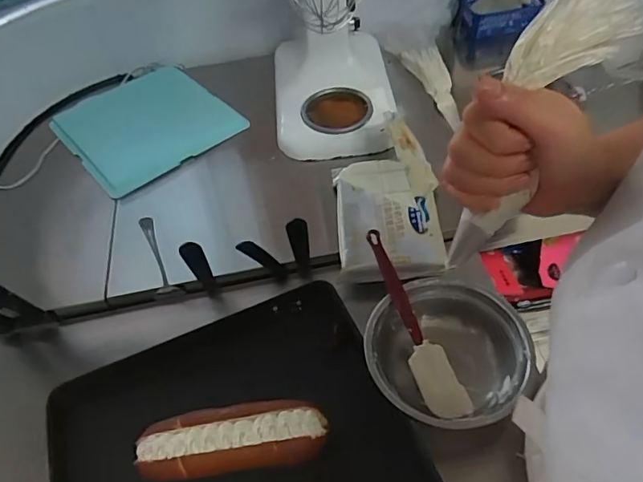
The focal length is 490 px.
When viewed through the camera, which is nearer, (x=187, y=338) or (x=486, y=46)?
(x=187, y=338)

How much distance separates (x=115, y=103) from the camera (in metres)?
1.072

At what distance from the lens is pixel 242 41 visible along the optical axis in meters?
1.190

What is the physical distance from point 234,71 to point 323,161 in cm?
41.5

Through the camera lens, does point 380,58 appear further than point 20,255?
Yes

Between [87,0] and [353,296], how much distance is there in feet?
2.736

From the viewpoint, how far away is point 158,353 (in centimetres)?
66.8

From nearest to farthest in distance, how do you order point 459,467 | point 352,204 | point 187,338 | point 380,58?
1. point 459,467
2. point 187,338
3. point 352,204
4. point 380,58

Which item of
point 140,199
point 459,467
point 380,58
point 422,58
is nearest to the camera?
point 459,467

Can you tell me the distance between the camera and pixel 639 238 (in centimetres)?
25.2

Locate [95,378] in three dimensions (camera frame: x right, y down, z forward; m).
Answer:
(-0.291, 0.177, 0.641)

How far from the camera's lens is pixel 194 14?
3.578 ft

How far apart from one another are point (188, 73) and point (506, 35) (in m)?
0.706

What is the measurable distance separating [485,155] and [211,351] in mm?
499

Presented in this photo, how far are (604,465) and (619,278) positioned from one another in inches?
3.70

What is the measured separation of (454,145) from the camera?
0.313 metres

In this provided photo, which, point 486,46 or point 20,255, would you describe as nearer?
point 20,255

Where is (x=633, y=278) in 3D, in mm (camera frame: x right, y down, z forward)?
(158, 19, 246)

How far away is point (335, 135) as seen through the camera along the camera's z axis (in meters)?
0.892

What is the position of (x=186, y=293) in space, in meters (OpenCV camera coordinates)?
(-0.204, 0.079, 0.749)

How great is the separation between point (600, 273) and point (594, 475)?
106 millimetres

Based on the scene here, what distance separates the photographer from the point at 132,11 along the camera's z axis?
1084 mm

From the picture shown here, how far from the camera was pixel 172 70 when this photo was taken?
3.610 ft
